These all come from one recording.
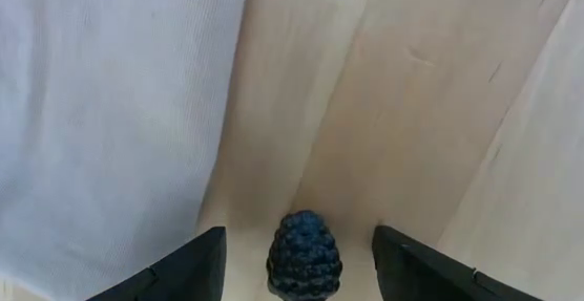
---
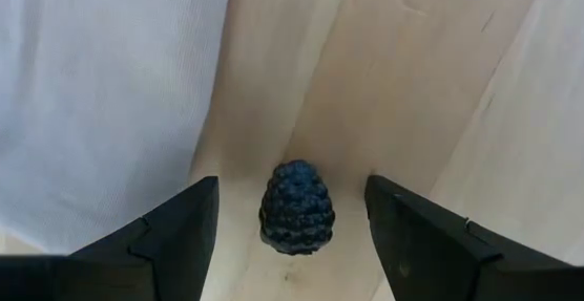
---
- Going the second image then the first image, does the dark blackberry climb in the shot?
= no
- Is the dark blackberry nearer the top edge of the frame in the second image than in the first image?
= yes
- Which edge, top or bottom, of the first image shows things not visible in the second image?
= top
